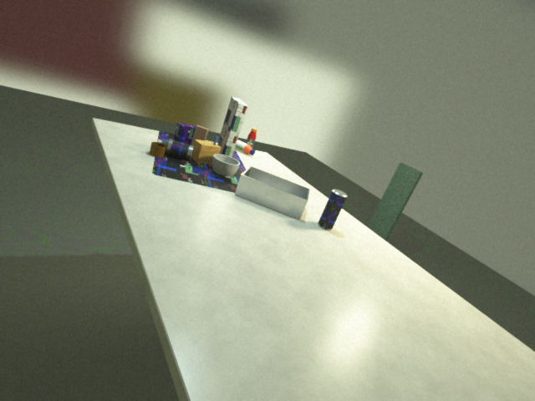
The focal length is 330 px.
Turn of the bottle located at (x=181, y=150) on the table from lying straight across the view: 6 deg
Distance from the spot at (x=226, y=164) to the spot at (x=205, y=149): 124 millimetres
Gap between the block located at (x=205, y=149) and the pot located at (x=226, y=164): 24 millimetres
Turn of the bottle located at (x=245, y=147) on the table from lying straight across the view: 30 deg
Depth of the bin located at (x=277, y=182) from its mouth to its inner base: 68 millimetres
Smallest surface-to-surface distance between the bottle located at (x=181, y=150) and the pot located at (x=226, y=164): 81 millimetres
